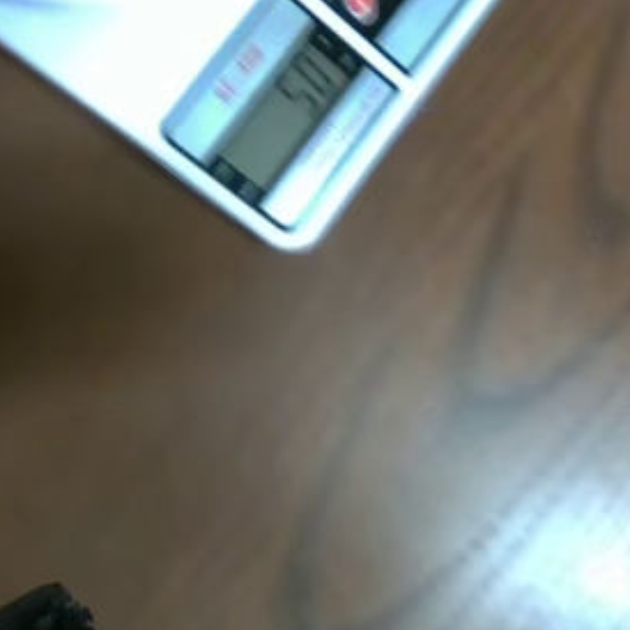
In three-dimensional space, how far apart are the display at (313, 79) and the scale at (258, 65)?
1.9 centimeters
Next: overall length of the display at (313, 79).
6.6 centimeters
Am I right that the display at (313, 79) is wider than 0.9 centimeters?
yep
